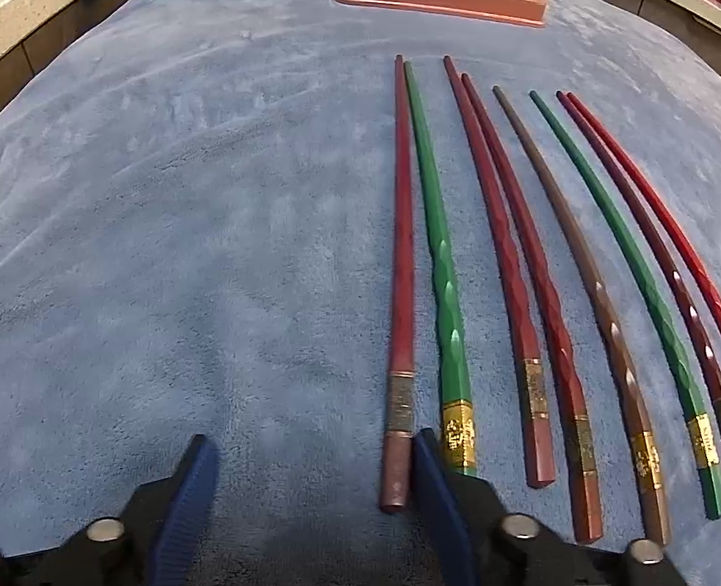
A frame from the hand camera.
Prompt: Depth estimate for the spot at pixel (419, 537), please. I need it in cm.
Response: 10.8

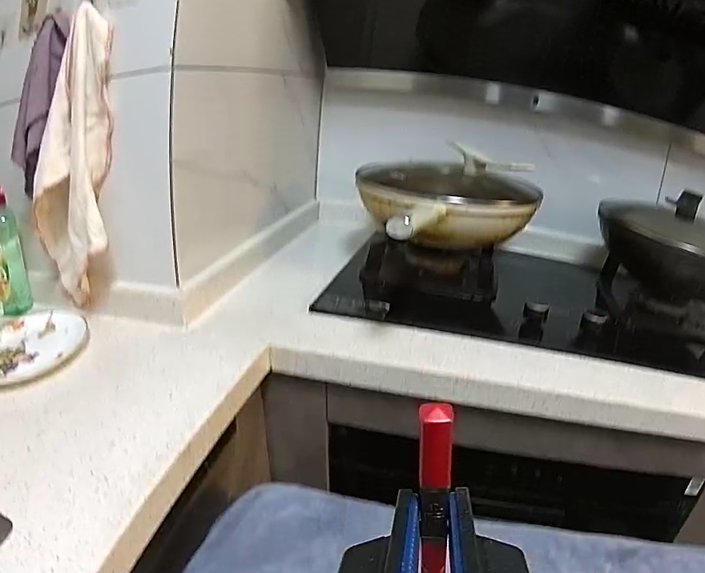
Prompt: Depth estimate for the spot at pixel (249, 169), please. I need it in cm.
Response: 83.7

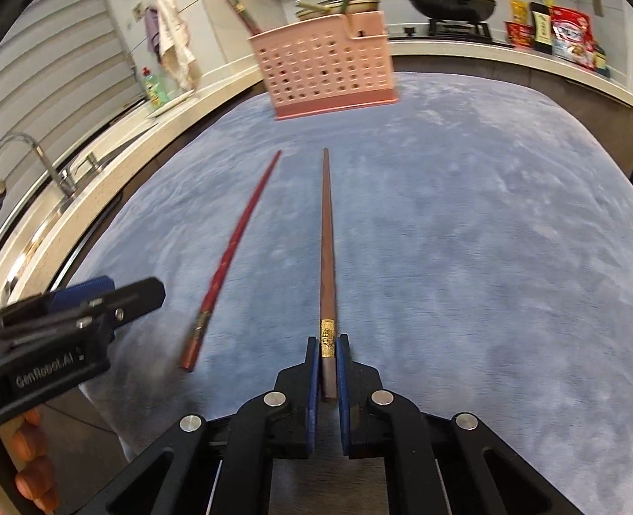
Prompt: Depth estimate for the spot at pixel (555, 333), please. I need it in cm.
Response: 9.8

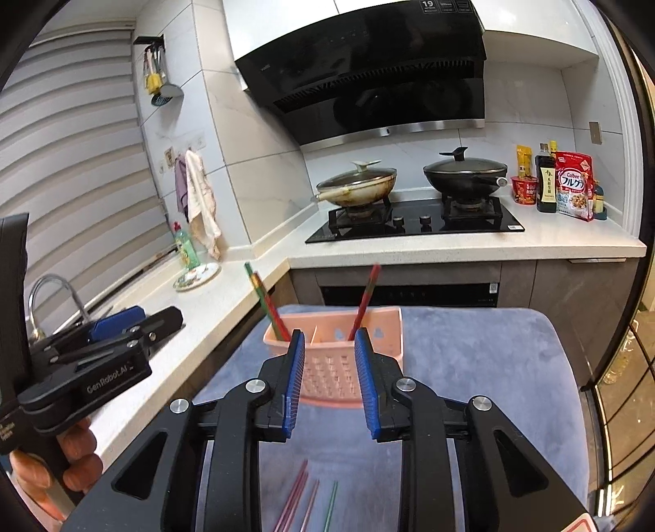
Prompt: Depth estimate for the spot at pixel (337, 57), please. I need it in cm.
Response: 63.6

